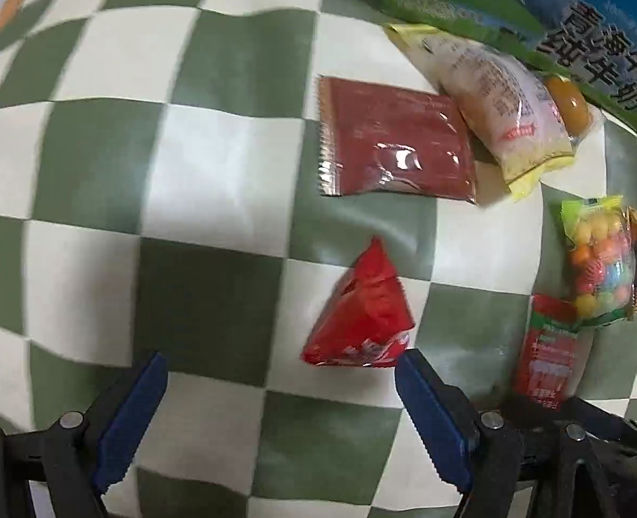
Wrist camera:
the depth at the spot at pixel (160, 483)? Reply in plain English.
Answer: Estimated at 104 mm.
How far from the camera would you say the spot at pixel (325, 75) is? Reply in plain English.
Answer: The camera is 113 mm from the spot at pixel (325, 75).
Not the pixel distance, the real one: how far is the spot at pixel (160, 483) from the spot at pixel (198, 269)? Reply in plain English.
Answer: They're about 96 mm apart.
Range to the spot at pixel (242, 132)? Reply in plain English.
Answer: Maybe 112 mm.
